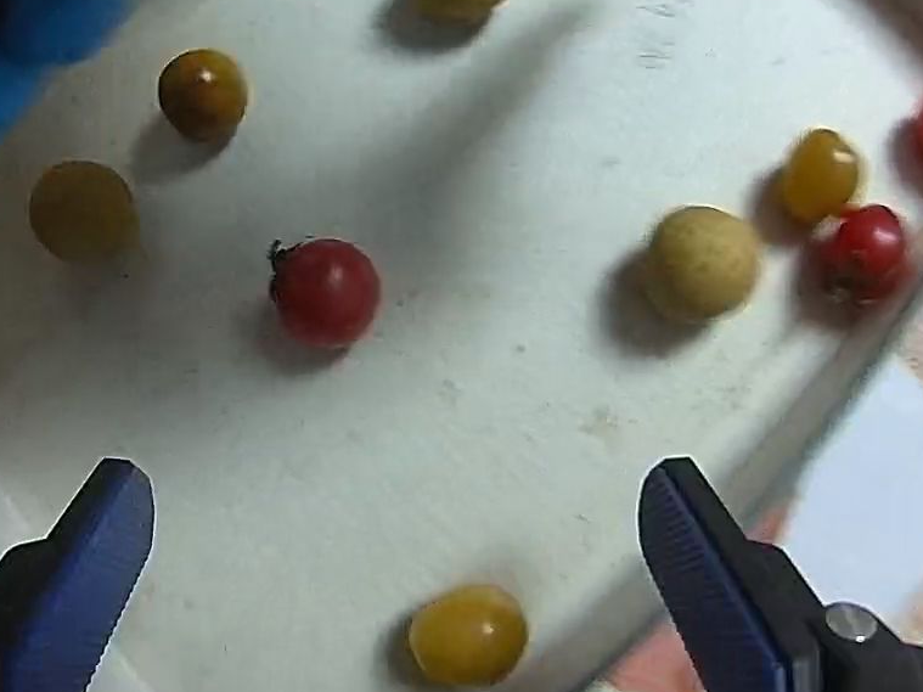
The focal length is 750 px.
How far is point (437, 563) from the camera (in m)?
0.154
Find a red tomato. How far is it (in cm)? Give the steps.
Pixel: (321, 281)
Edge pixels: (270, 293), (380, 293)
Span in the image = 380 - 270 = 110 px
Actual span: about 2.3 cm
Depth = focal length * actual span / span in the image = 750 * 2.3 / 110 = 15.7 cm
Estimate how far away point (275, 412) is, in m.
0.166
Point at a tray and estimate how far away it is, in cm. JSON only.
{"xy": [496, 423], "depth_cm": 16.0}
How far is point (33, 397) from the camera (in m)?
0.176
